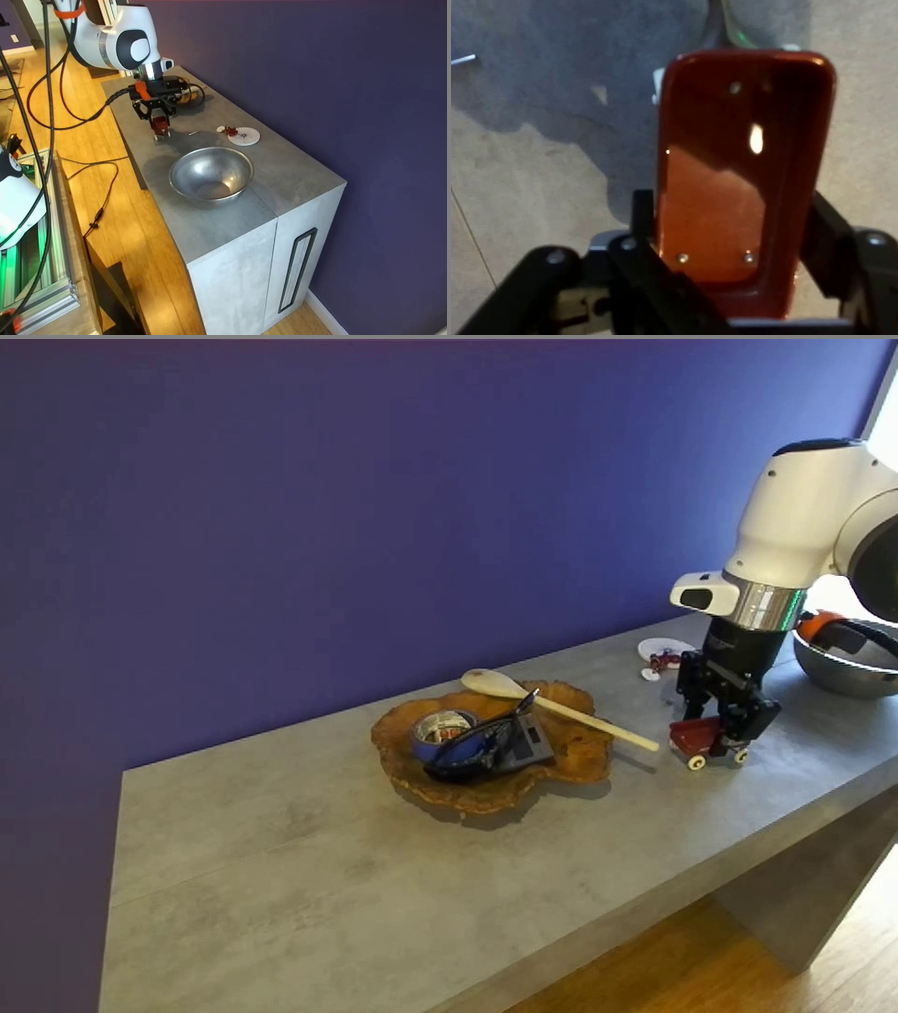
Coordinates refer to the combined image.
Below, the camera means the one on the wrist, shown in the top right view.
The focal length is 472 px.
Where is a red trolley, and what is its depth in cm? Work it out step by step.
Pixel: (742, 187)
Edge pixels: (657, 175), (815, 188)
Size in the image = sqrt((815 - 657)**2 + (188 - 175)**2) = 159 px
True size ~ 5.1 cm
Distance from the camera = focal length * true size / size in the image = 472 * 5.1 / 159 = 15.1 cm
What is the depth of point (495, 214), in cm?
19.5
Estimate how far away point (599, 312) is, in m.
0.119
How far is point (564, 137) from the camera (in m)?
0.182
